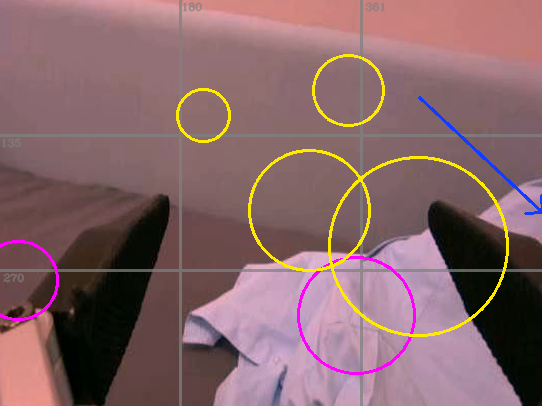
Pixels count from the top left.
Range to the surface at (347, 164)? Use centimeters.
82
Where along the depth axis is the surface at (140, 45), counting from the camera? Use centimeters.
82
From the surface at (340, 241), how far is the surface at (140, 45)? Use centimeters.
62
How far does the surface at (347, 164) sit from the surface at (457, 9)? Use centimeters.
39
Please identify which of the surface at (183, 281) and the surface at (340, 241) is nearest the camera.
surface at (183, 281)
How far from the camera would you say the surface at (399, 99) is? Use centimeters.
77
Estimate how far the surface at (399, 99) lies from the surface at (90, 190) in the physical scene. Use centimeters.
78
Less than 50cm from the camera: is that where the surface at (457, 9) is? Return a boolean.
false
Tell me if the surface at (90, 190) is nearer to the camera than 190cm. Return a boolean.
true
